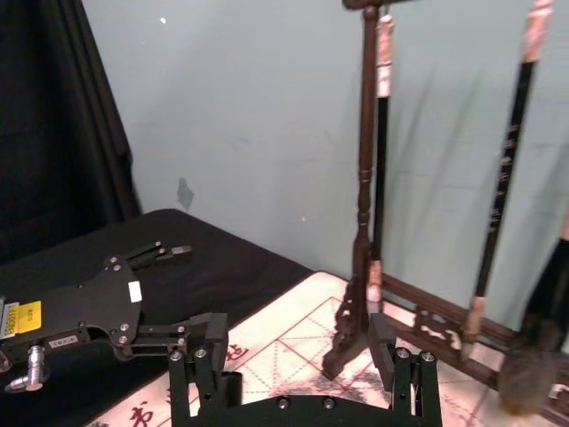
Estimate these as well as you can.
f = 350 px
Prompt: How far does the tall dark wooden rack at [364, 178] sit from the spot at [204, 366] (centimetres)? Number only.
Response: 21.0

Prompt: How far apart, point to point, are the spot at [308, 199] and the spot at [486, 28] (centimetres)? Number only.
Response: 28.7

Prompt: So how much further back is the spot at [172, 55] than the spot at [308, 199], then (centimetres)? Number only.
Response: 10.3

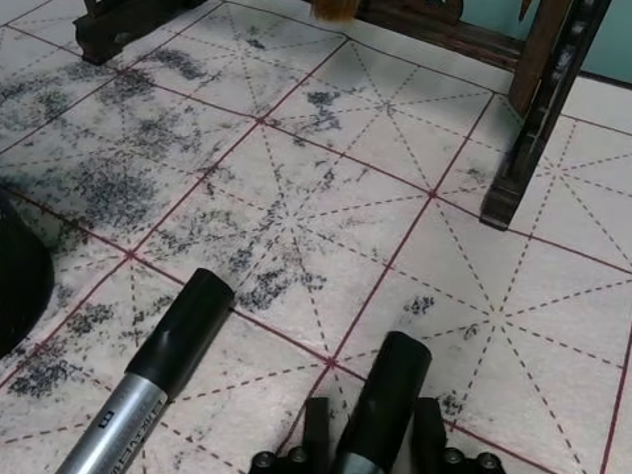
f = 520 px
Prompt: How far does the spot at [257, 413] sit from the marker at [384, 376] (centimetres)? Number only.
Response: 4.8

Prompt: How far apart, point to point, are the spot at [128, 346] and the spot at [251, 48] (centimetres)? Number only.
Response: 20.6

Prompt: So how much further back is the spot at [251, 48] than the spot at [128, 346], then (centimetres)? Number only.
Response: 12.8

